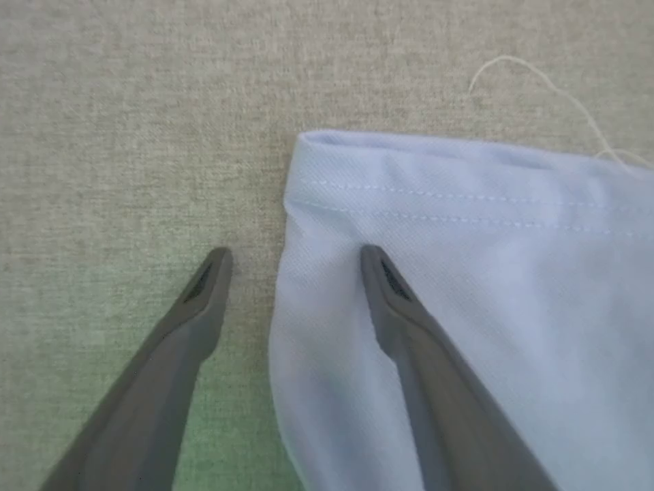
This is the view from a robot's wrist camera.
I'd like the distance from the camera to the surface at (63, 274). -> 8.3 centimetres
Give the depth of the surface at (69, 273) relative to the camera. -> 8.4 centimetres
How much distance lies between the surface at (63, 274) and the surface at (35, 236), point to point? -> 1.4 centimetres
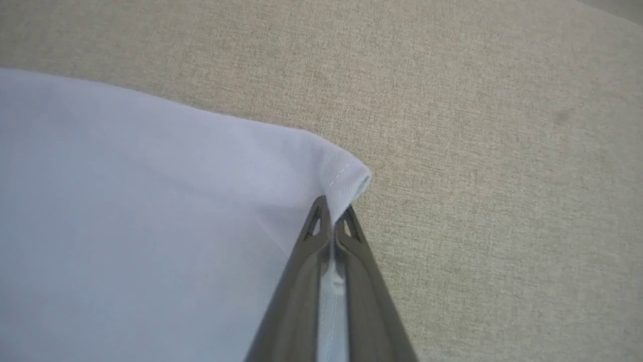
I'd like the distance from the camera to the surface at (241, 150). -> 12.8 centimetres
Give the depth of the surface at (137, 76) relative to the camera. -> 14.6 centimetres
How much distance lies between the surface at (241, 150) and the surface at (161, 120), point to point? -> 4.7 centimetres
